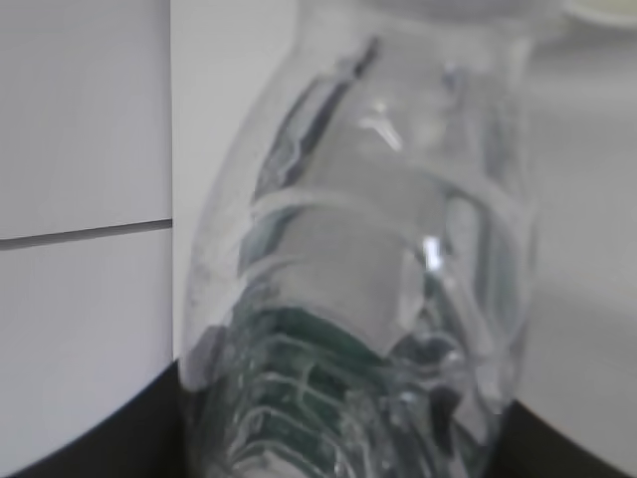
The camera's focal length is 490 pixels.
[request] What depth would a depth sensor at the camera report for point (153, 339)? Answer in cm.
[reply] roughly 45.2 centimetres
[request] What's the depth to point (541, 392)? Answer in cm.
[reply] roughly 20.9 centimetres
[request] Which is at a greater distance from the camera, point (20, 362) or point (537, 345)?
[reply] point (20, 362)
